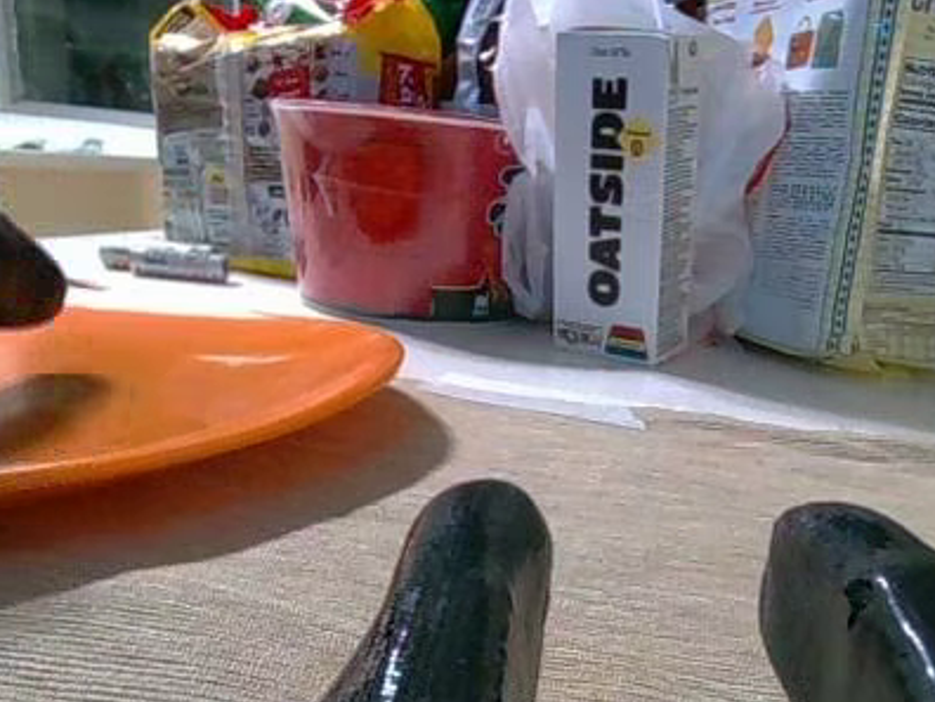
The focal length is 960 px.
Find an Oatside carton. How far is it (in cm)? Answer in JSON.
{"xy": [626, 83], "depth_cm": 33.5}
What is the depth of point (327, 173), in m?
0.39
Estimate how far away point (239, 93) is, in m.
0.50
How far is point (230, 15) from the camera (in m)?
0.54
